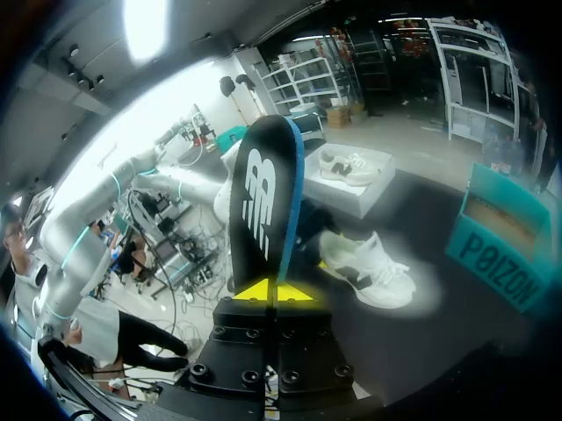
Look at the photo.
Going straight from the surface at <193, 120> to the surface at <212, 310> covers 1694 mm.
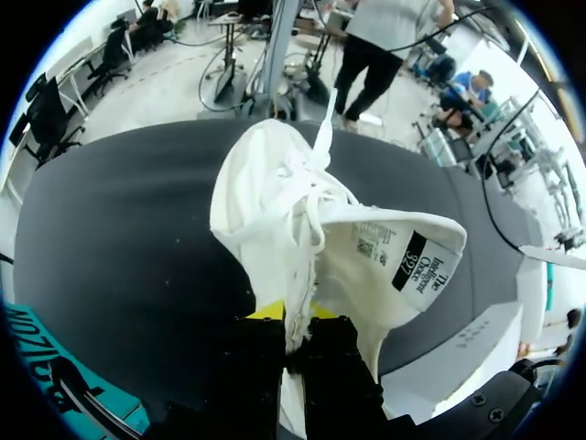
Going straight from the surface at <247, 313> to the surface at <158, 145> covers 260 mm.
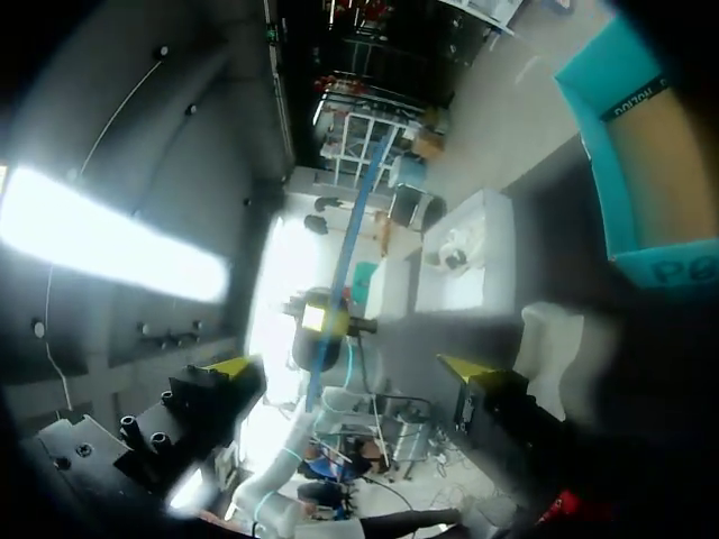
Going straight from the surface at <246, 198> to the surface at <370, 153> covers 2628 mm.
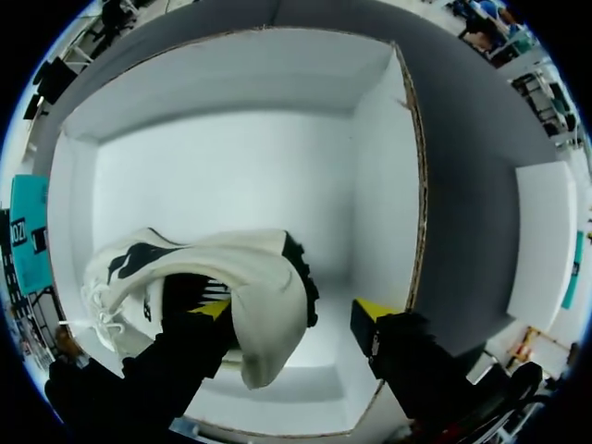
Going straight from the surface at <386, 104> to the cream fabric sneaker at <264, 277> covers 129 mm.
